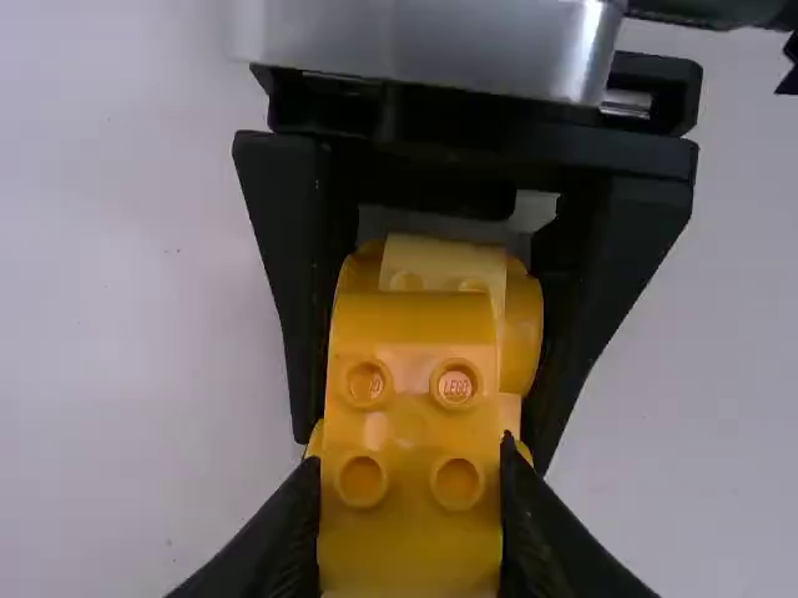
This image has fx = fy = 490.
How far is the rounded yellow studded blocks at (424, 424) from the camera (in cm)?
8.8
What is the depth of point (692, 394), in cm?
15.3
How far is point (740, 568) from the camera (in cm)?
13.6
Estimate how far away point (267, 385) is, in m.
0.147
